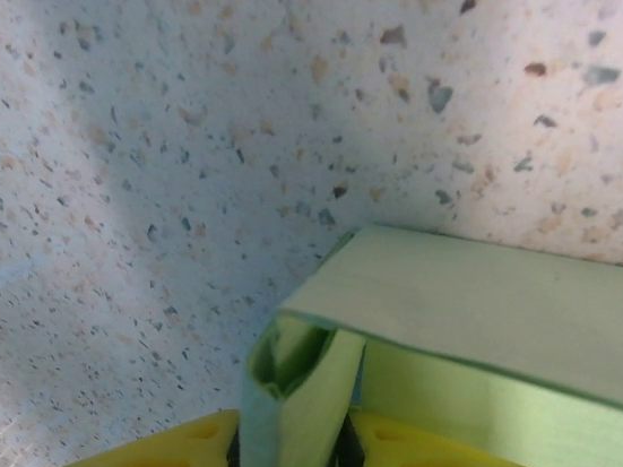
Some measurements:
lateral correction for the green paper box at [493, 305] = right
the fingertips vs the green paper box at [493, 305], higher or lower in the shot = lower
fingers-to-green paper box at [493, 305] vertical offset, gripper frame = up 0.046 metres
